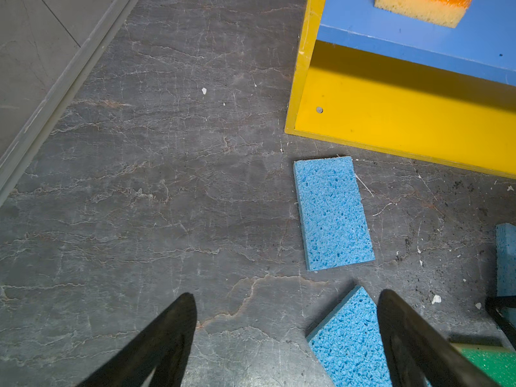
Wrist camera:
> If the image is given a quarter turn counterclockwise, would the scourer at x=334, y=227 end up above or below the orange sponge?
below
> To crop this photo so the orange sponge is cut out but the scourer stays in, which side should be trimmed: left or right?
right
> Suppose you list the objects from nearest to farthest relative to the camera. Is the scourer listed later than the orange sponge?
yes
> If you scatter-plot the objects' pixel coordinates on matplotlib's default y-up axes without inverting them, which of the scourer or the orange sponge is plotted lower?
the orange sponge
